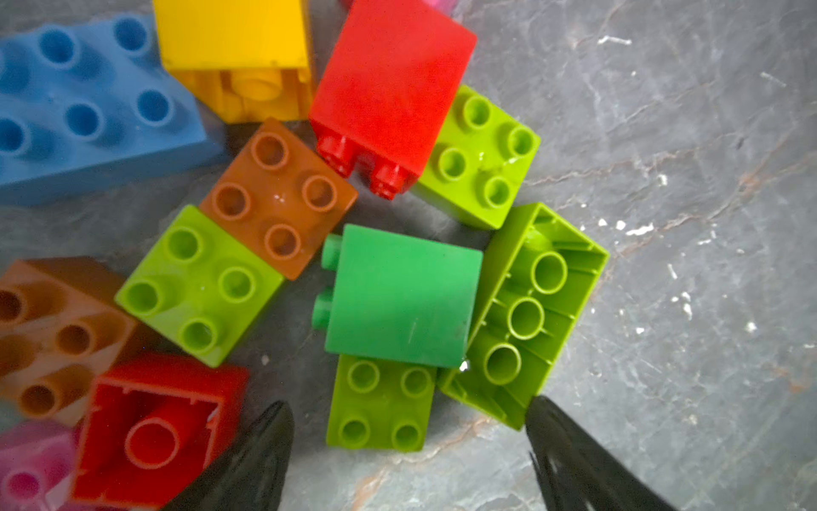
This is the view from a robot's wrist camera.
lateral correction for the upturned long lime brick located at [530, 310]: right
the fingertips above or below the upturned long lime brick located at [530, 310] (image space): below
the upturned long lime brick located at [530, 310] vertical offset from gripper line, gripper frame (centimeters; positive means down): -3.1
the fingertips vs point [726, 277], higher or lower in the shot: lower
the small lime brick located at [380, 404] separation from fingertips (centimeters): 1.5
